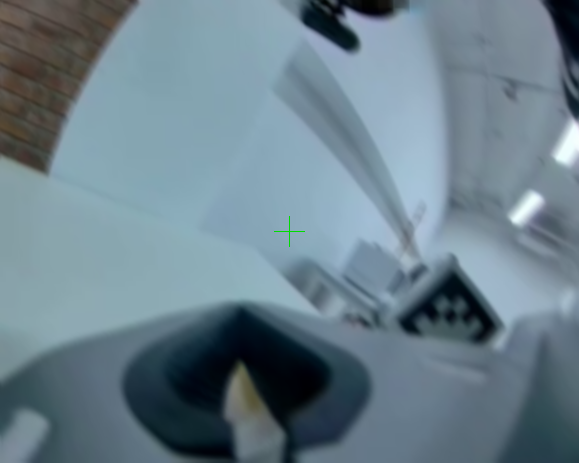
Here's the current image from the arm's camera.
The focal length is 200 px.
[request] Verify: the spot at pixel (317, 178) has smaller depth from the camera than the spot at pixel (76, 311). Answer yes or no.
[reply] No.
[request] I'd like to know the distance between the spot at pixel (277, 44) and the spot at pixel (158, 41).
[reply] It comes to 321 millimeters.
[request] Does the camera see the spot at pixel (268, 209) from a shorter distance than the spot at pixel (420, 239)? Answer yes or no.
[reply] Yes.
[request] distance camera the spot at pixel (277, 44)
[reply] The camera is 431 millimeters from the spot at pixel (277, 44).
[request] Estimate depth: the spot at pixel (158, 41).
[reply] 259 millimeters or so.
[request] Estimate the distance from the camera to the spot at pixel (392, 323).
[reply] Roughly 161 millimeters from the viewpoint.
